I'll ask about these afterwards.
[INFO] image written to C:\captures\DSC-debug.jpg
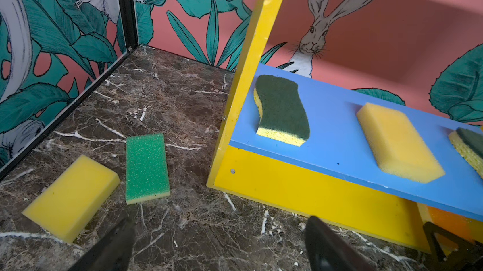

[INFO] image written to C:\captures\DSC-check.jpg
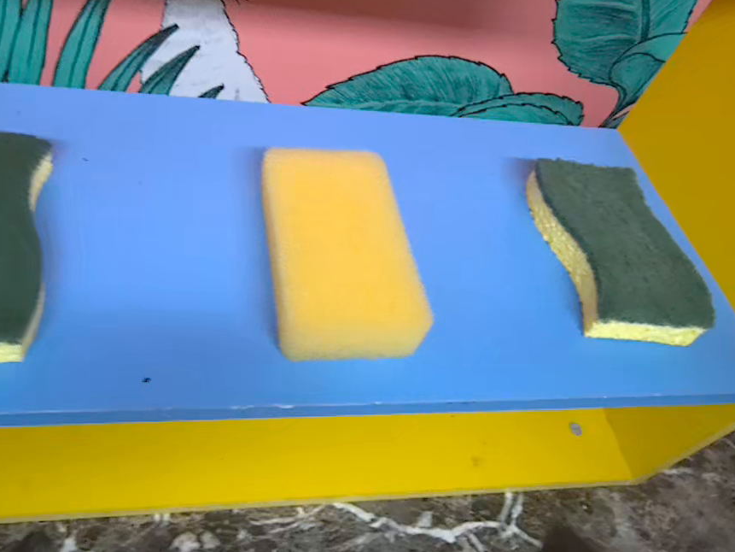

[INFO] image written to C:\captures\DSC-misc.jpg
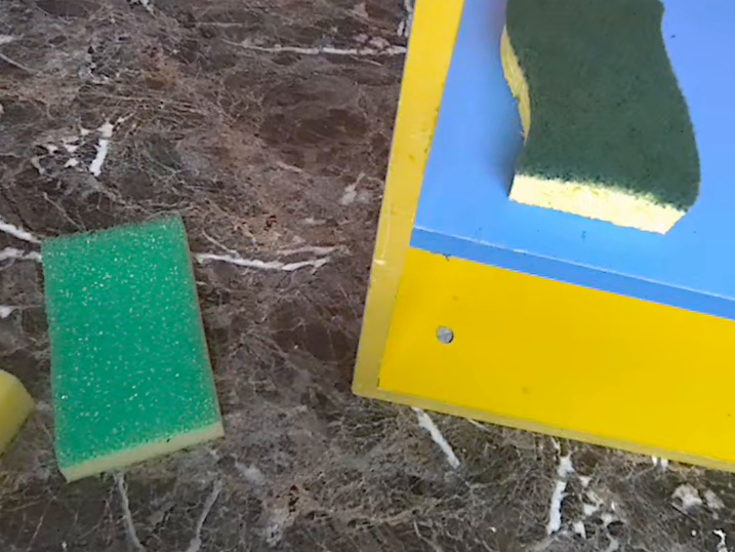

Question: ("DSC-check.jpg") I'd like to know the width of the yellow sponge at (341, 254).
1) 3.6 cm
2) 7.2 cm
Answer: 2) 7.2 cm

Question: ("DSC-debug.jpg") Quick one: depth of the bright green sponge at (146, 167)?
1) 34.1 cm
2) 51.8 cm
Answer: 1) 34.1 cm

